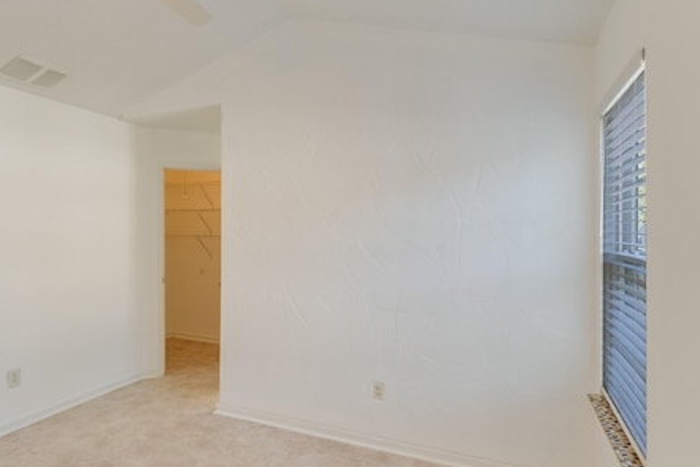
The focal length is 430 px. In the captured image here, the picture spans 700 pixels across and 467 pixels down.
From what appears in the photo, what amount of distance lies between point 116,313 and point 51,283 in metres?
0.65

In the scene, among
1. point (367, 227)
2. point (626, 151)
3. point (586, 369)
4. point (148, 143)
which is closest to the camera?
point (626, 151)

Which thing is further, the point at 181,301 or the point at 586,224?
the point at 181,301

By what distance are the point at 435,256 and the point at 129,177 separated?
9.13 feet

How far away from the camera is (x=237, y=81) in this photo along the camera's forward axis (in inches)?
124

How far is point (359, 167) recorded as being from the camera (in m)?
2.80

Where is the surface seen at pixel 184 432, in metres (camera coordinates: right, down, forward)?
(-1.14, 1.36, 2.79)

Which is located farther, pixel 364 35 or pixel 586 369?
pixel 364 35

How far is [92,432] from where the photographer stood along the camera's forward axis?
8.97 feet

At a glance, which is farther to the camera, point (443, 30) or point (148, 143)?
point (148, 143)

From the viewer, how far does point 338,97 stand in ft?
9.38

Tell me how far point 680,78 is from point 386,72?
1768mm

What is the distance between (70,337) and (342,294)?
86.7 inches

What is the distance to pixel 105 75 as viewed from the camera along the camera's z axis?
2.91 m

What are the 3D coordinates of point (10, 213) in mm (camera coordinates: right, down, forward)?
(-2341, -135, 2780)

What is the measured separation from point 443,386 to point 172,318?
4068 mm

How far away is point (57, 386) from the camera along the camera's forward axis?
3.07m

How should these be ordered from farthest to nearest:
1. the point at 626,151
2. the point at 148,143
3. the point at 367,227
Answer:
the point at 148,143, the point at 367,227, the point at 626,151

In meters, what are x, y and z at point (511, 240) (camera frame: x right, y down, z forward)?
(0.91, 0.04, 2.48)

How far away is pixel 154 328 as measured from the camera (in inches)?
153

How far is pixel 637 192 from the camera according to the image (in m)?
1.72

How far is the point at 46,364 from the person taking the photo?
3.00m

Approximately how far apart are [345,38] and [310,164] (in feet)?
2.75
